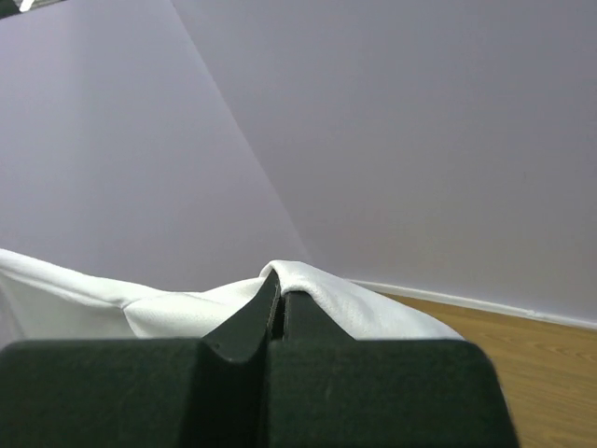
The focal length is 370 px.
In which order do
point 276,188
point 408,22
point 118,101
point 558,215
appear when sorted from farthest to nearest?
point 276,188 > point 118,101 > point 558,215 > point 408,22

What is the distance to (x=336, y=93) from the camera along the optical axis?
0.743 m

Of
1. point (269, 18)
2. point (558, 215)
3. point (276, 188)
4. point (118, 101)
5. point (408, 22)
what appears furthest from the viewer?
point (276, 188)

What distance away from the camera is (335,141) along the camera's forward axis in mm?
825

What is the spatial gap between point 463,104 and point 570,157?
0.179 meters

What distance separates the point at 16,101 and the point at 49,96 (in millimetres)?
56

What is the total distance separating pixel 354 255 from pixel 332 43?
569mm

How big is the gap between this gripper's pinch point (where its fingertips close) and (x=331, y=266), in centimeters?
102.6

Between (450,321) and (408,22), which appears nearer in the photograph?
(408,22)

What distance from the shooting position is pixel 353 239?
1008mm

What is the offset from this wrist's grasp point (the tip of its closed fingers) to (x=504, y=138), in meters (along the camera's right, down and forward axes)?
(0.337, -0.162, 0.443)

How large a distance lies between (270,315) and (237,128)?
960mm

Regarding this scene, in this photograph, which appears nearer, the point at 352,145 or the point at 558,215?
the point at 558,215

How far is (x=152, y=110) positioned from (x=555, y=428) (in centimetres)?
98.6

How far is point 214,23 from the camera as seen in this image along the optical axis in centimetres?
82.7

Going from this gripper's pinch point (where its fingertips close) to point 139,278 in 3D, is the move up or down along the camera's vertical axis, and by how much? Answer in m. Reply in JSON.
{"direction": "down", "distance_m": 0.100}

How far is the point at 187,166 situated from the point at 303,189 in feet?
1.008

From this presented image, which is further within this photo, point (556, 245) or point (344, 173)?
point (344, 173)

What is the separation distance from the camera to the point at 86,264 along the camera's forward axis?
0.754m

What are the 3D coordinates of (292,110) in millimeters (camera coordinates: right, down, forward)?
(-20, -266, 845)

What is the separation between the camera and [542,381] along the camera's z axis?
0.644 meters

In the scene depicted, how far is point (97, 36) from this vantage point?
2.474 ft

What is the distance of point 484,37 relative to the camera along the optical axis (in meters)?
0.521

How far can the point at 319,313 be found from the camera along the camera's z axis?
9.5 centimetres

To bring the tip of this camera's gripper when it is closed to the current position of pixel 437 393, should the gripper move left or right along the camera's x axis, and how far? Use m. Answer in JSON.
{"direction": "right", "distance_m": 0.018}

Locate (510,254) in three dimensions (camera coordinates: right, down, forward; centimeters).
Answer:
(41.7, 5.6, 72.2)

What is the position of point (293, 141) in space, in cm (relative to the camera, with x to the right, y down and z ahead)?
(-1.9, -21.0, 91.2)
